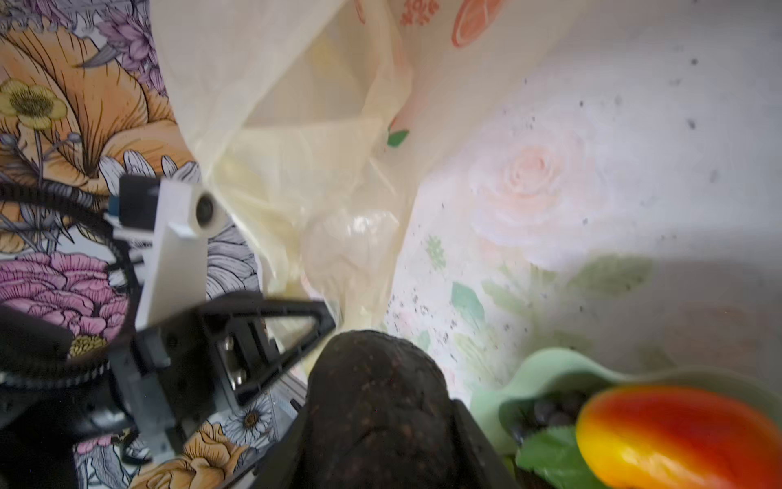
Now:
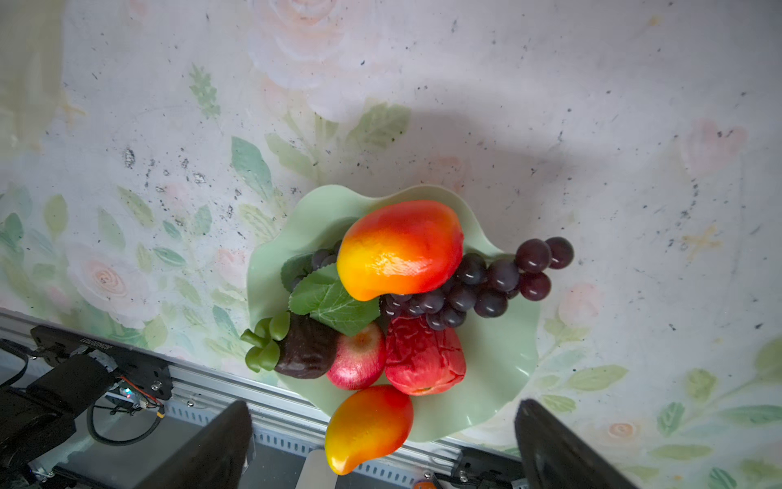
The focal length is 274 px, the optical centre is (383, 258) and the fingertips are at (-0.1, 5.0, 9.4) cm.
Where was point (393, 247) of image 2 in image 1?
[672, 456]
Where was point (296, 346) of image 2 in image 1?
out of view
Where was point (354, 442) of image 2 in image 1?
out of view
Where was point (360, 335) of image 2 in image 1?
out of view
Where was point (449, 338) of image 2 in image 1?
out of view
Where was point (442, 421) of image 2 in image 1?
out of view
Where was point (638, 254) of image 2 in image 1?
out of view
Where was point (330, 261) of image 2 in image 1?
[562, 421]
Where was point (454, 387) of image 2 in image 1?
out of view
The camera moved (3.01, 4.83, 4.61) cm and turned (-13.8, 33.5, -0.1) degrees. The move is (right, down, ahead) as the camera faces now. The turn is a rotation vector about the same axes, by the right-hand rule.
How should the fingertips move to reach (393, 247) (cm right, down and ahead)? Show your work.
Same point in image 1: (672, 456)
Lens distortion: small, but non-square pixels can throw off triangulation
Depth ≈ 14.2 cm
Right of the camera = (x − centre x) × depth / focal length = (393 − 383) × 14.2 / 274 = 0.5 cm
Down from the camera = (y − centre y) × depth / focal length = (247 − 258) × 14.2 / 274 = -0.6 cm
From the fingertips = (right, down, depth) − fingertips = (0.5, -0.6, 14.2) − (-0.1, 5.0, 9.4) = (0.6, -5.6, 4.8) cm
Is that point where the fingertips would close? no
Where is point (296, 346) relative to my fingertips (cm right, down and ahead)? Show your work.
Same point in image 1: out of view, so can't triangulate
Depth ≈ 20.2 cm
Right of the camera ≈ -6.4 cm
Down from the camera ≈ 6.0 cm
From the fingertips = (right, down, depth) − fingertips = (-6.4, 6.0, 20.2) − (-0.1, 5.0, 9.4) = (-6.3, 1.0, 10.8) cm
Is that point where the fingertips would close? no
